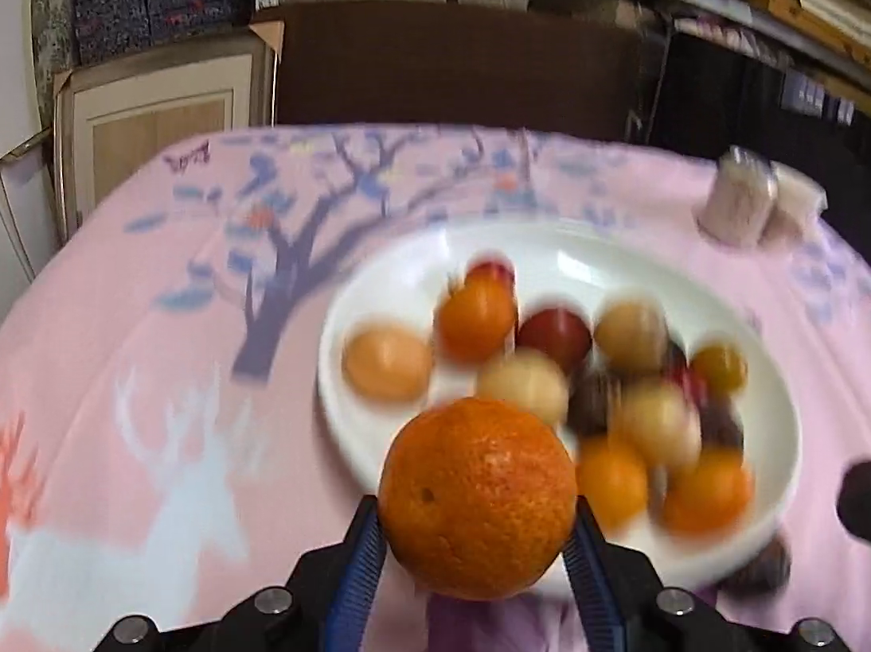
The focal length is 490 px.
(1) If the photo is revealed on screen with a downward wipe, which of the orange at x=477, y=494 or the red fruit at x=556, y=333 shows up first?
Solution: the red fruit
(2) Reading the photo row by row from the bottom, which of the red fruit at x=556, y=333 or the orange at x=477, y=494 would you reach first?
Solution: the orange
